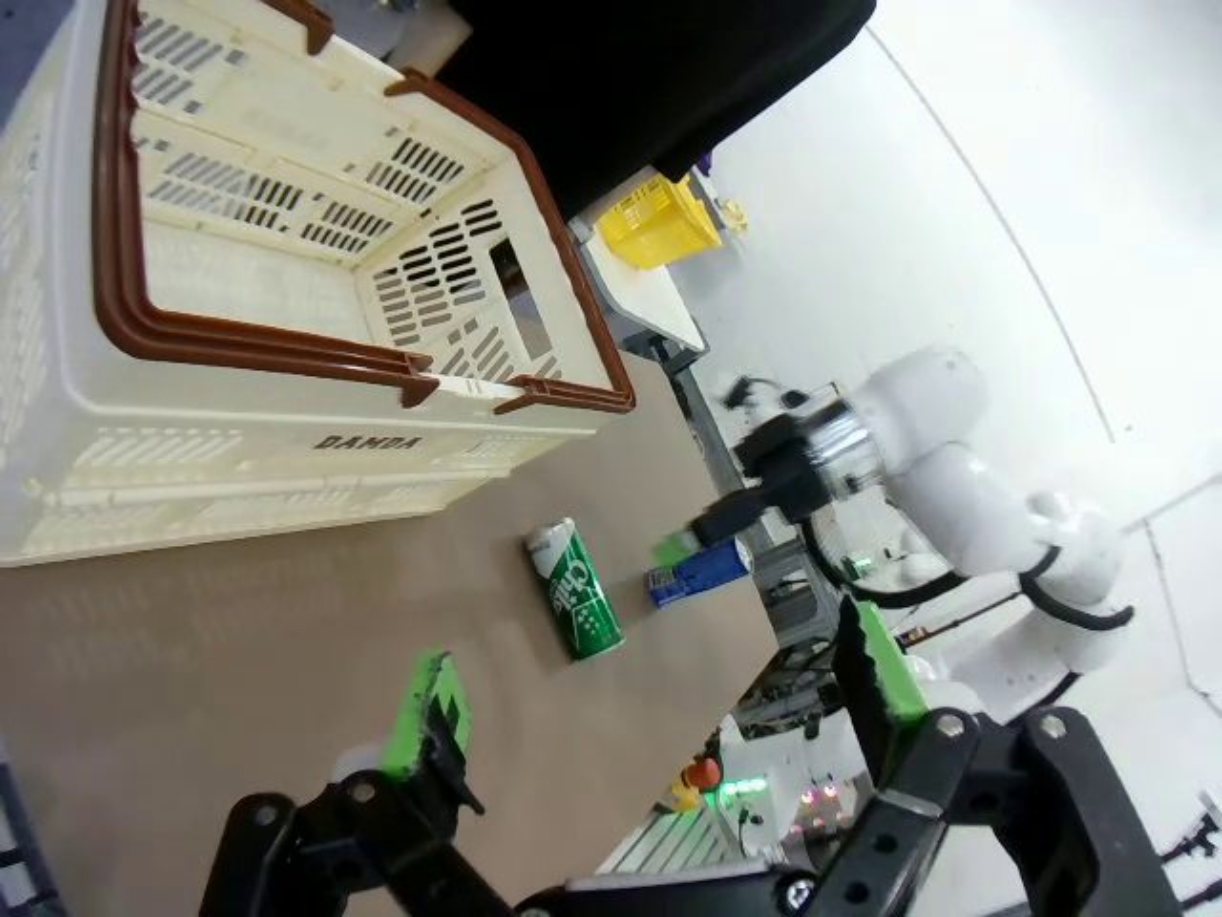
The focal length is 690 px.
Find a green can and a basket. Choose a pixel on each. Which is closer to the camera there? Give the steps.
Green can: pixel (587, 621), depth ≈ 64.3 cm
Basket: pixel (659, 224), depth ≈ 156.8 cm
Comparison: 64.3 < 156.8
Closer to the camera: green can
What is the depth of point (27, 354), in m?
0.18
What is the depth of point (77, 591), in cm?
27.6
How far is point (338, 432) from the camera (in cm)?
30.1
